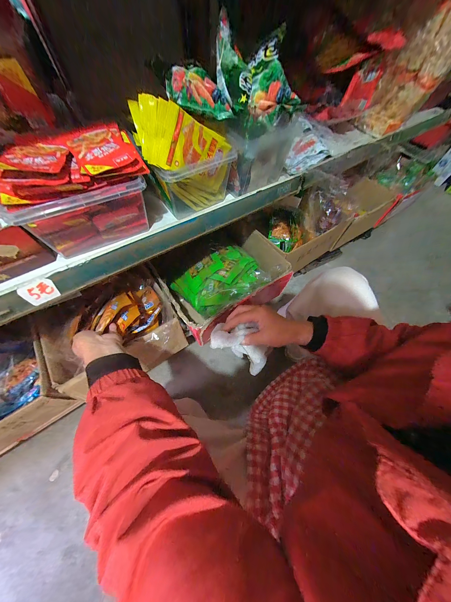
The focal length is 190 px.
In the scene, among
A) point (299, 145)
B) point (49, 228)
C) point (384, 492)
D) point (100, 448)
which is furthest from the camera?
point (299, 145)

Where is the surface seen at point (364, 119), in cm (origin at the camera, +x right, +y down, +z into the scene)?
(44.2, -57.7, 61.5)

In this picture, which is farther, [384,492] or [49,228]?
[49,228]

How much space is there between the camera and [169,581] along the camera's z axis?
0.11m

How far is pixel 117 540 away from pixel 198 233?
0.41m

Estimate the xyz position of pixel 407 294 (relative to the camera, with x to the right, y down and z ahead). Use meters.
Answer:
(0.901, -0.030, 0.958)

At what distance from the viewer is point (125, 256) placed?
34.6cm

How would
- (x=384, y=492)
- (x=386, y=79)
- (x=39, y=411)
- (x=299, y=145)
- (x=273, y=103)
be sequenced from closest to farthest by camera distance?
(x=384, y=492)
(x=273, y=103)
(x=39, y=411)
(x=299, y=145)
(x=386, y=79)

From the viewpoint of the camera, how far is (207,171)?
13.49 inches

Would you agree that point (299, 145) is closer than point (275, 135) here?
No

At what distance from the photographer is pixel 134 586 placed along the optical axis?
122 millimetres

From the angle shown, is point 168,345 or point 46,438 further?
point 46,438

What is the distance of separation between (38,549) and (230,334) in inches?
29.43

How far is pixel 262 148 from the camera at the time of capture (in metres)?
0.38

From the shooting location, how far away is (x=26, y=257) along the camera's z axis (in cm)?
29.8

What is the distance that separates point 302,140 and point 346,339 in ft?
1.62

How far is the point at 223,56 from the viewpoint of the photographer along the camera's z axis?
28.6 cm

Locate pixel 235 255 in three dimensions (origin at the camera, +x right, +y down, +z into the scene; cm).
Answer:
(2.9, -13.4, 56.8)

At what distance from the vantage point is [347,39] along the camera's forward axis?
0.52 metres

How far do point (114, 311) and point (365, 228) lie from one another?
959mm

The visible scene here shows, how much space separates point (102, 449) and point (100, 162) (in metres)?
0.35

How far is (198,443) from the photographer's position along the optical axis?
21.7cm

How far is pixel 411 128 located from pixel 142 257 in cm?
96.4
